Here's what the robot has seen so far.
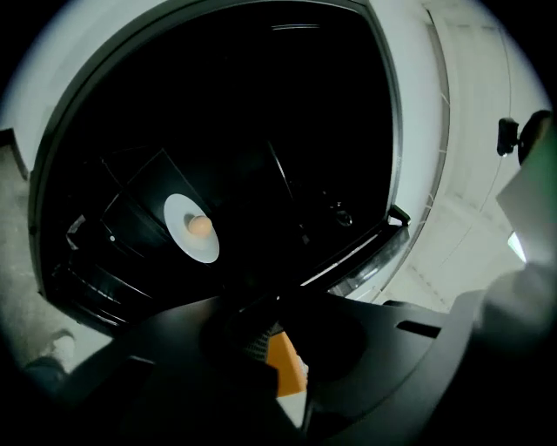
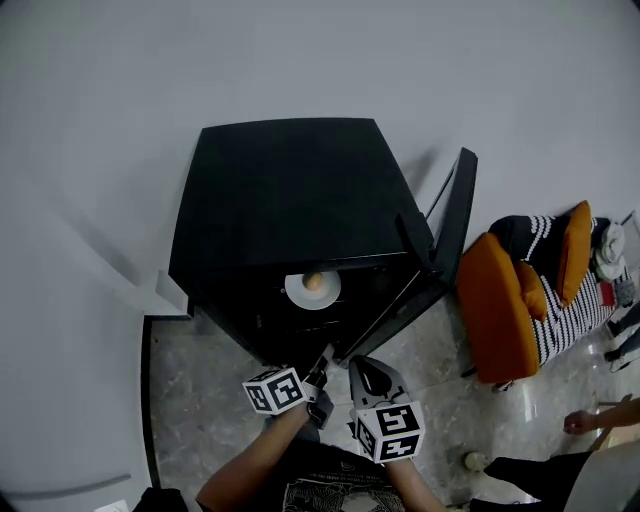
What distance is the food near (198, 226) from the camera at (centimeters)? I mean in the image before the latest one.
Approximately 23.6 cm.
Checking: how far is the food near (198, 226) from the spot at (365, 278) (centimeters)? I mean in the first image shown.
Approximately 33.1 cm.
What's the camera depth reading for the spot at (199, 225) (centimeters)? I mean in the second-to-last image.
Approximately 23.7 cm.
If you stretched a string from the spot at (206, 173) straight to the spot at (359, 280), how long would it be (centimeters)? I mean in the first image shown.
Approximately 46.0 cm.
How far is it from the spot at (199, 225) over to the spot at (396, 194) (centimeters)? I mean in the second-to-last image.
Approximately 38.5 cm.
